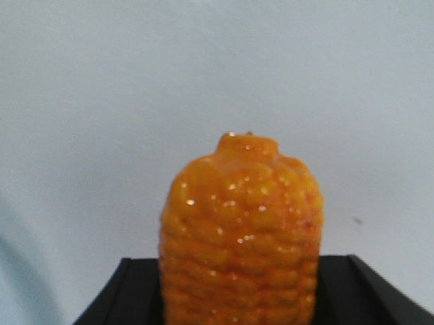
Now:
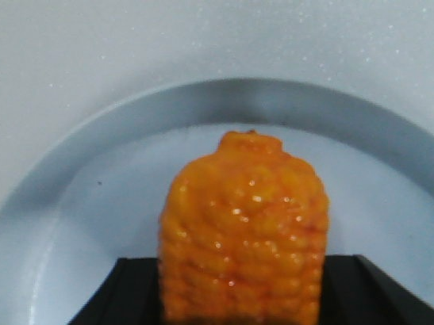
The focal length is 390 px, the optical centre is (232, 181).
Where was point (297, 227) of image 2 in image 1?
moved
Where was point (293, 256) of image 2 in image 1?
moved
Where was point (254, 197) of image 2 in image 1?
moved
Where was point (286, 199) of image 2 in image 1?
moved
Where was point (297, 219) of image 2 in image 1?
moved
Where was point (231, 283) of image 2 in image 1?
moved
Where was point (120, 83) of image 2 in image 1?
out of view
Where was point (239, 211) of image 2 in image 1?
moved
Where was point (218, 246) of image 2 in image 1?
moved
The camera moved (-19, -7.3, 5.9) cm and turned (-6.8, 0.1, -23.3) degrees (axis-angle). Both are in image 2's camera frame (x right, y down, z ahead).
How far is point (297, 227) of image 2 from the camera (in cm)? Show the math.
Same point in image 1: it moved, so can't triangulate
Estimated depth ~ 9.0 cm
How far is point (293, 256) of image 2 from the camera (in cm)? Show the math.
Same point in image 1: it moved, so can't triangulate
Estimated depth ~ 9.0 cm
